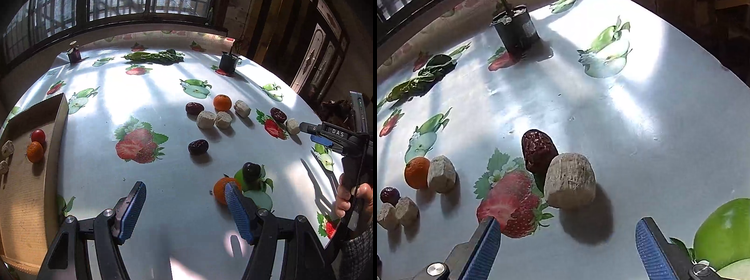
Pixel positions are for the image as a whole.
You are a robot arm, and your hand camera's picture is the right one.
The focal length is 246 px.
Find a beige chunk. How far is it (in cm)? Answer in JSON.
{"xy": [570, 180], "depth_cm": 14.6}
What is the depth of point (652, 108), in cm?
18.8
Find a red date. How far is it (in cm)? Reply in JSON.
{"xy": [538, 150], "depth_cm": 17.8}
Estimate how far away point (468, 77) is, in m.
0.360
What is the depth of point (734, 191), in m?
0.120
